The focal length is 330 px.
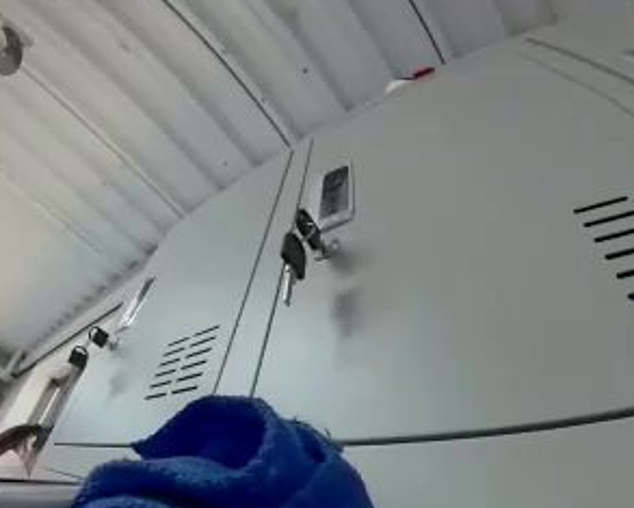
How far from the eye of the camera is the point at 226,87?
1.46 meters

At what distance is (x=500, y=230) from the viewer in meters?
0.17

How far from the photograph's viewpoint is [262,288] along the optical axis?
24.5 centimetres

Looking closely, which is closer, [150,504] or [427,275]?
[150,504]

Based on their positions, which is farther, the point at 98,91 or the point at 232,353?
the point at 98,91

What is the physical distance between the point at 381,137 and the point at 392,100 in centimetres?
10.2

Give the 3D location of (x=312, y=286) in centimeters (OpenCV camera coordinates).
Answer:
(-0.2, 2.0, 21.5)

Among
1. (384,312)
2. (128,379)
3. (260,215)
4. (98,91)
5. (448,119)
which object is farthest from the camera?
(98,91)

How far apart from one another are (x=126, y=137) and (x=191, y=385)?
5.865 ft

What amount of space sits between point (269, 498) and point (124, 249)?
92.15 inches

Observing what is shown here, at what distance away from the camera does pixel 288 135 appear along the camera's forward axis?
157.2cm

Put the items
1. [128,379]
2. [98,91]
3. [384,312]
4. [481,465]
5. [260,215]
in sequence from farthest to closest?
[98,91] > [260,215] > [128,379] > [384,312] > [481,465]

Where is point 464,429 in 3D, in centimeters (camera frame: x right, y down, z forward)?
(5.5, 5.6, 10.5)

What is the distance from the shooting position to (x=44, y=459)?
0.22 m

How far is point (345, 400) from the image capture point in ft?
0.45

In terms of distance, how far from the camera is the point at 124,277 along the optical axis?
2076 mm

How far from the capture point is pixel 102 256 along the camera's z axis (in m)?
2.05

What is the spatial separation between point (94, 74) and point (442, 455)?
6.296 feet

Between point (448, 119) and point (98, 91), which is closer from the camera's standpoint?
point (448, 119)

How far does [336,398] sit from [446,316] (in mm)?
61

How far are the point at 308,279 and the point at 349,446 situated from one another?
0.401ft

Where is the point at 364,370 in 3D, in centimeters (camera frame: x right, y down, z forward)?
(2.3, 5.1, 14.4)

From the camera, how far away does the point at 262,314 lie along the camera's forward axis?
0.22 meters
